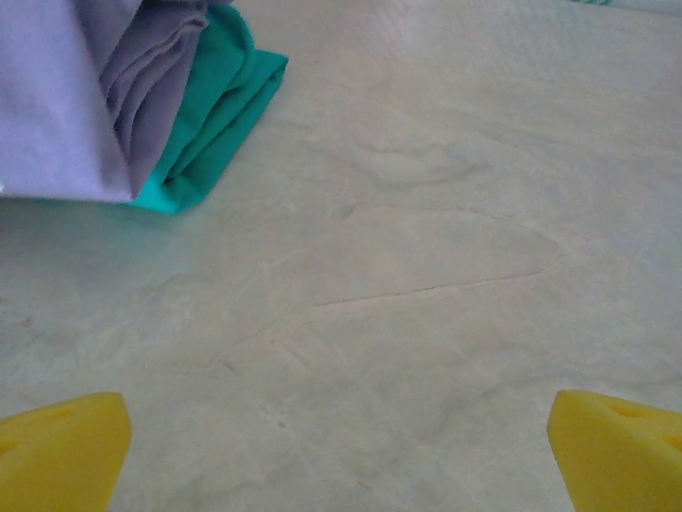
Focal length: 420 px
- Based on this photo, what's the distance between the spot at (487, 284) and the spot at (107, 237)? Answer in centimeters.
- It comes to 16.2 centimeters.
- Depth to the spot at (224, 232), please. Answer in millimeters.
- Looks like 182 millimeters.
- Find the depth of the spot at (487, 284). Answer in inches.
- Its depth is about 7.0 inches.
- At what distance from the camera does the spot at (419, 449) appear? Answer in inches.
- The camera is 5.3 inches from the spot at (419, 449).
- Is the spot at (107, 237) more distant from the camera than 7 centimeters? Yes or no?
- yes
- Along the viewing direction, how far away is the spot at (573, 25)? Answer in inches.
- I'd say 13.2 inches.
